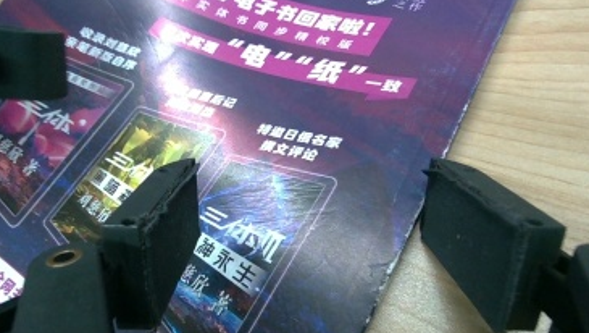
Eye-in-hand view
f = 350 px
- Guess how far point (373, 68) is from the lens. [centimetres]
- approx. 13.5 centimetres
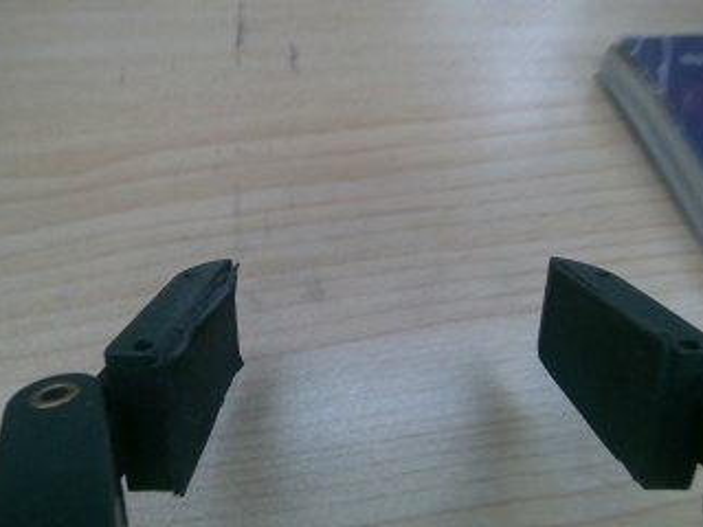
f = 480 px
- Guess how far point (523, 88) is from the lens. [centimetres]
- approx. 17.6 centimetres
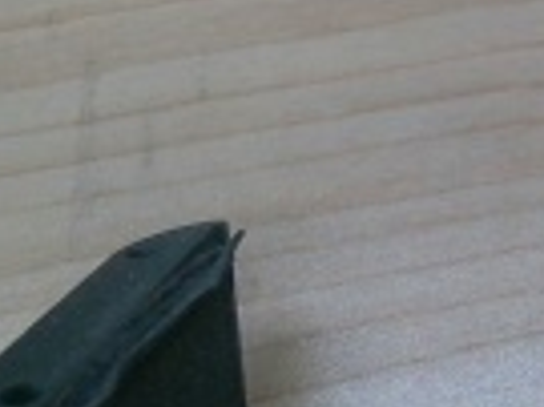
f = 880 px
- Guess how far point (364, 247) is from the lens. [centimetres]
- approx. 11.4 centimetres
